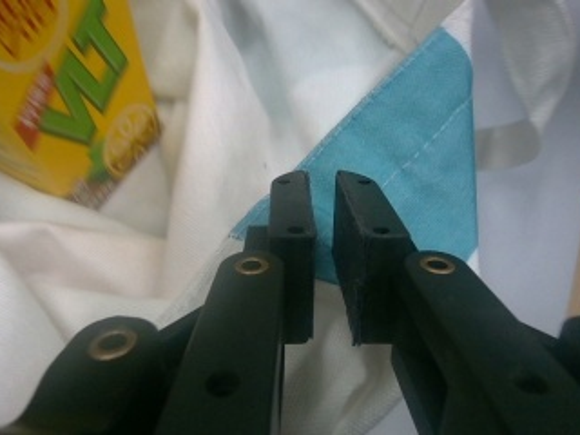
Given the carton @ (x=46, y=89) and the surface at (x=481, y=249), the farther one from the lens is the surface at (x=481, y=249).
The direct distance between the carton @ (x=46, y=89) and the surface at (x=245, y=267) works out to 10.5 cm.
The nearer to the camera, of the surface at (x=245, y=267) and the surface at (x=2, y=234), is the surface at (x=245, y=267).
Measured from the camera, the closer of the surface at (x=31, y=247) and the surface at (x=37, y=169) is the surface at (x=31, y=247).
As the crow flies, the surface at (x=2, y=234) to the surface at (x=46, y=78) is 5.5 cm.
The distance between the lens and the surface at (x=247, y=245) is 9.1 cm.
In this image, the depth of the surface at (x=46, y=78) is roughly 13.0 cm.
